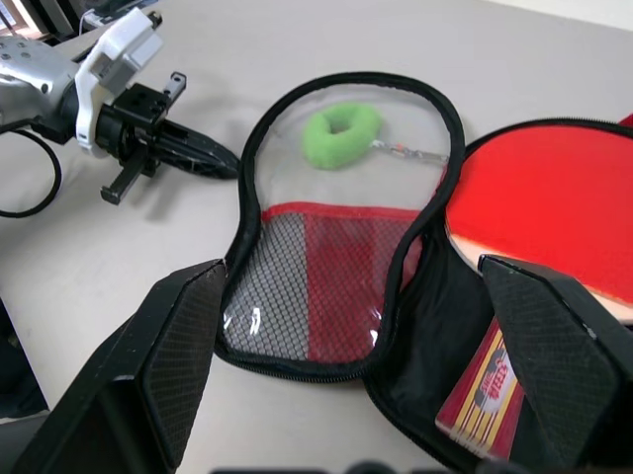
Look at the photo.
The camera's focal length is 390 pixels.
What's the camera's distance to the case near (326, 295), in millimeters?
251 millimeters.
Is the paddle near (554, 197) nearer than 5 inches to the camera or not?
No.
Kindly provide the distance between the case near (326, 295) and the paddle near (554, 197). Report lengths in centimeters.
17.6 centimeters.
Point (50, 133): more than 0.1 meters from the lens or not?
Yes.
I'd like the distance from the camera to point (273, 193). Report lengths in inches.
12.4 inches.
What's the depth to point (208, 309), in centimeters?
8.9 centimeters.
